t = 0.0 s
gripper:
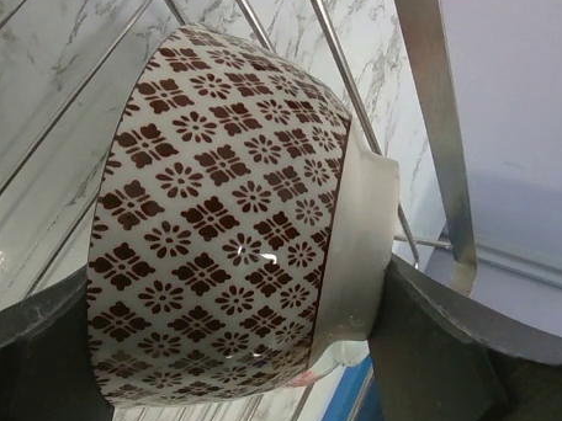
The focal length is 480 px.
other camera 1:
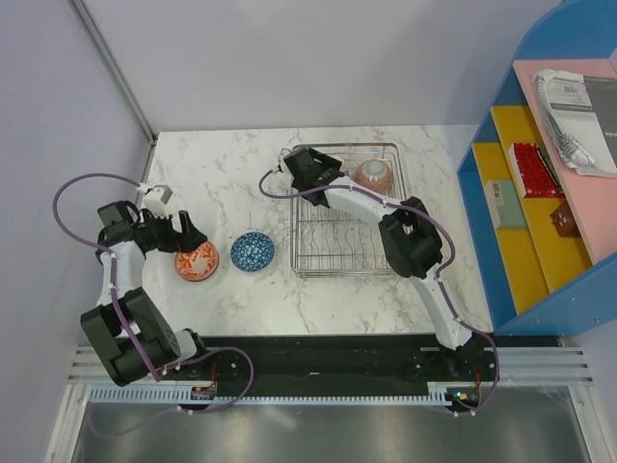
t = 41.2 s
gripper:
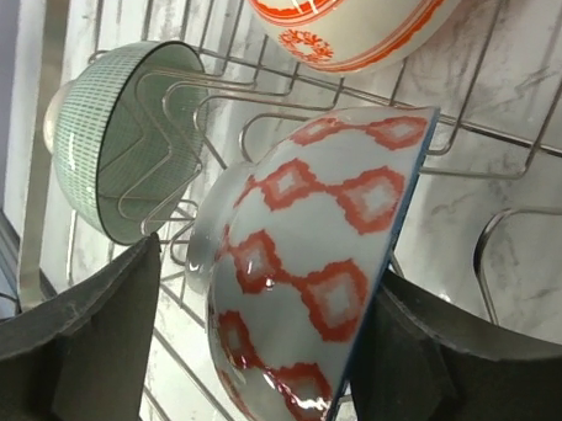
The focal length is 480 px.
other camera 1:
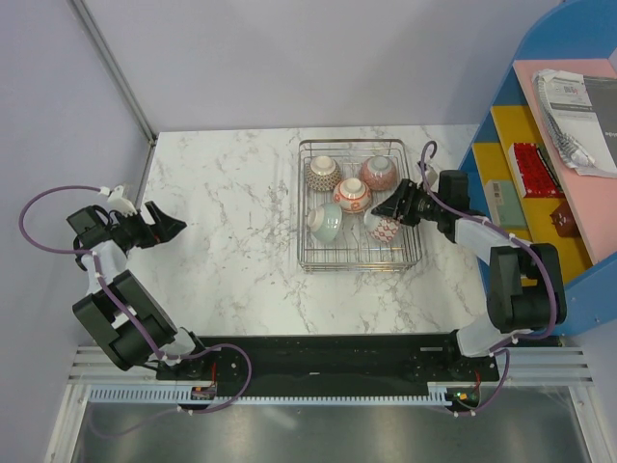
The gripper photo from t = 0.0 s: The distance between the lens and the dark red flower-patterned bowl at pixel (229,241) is 97 mm.
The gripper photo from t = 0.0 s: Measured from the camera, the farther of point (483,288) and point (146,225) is point (483,288).
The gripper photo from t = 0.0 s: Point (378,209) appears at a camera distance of 120 mm.
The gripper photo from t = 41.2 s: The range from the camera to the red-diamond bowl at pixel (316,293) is 105 mm.
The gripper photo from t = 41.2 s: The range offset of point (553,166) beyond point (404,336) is 103 mm.
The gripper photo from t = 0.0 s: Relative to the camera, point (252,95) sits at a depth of 109 mm.
